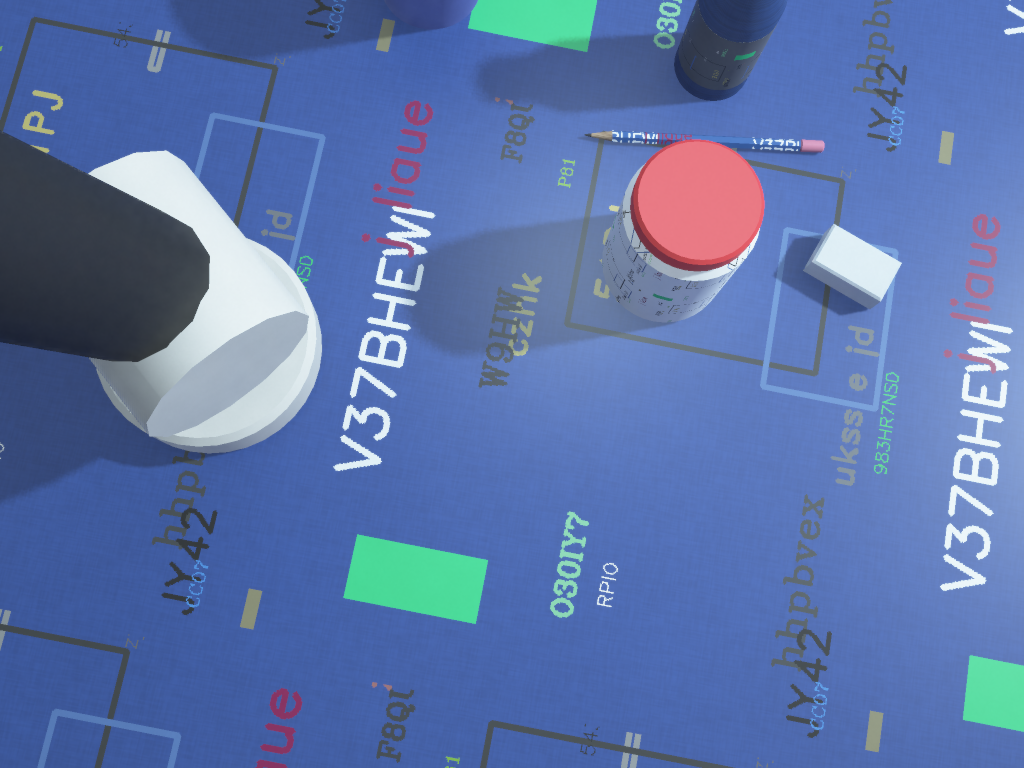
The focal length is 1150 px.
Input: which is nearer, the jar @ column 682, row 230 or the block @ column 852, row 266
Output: The jar.
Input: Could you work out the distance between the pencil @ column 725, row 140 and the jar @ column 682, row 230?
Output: 14.8 cm.
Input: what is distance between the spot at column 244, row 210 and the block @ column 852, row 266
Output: 35.6 cm.
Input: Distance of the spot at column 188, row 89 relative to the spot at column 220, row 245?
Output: 21.3 cm.
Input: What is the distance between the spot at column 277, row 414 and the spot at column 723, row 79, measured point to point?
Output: 32.2 cm.
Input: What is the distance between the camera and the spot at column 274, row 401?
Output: 61.9 cm.
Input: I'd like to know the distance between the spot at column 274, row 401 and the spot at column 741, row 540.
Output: 27.2 cm.
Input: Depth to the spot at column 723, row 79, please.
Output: 67.5 cm.
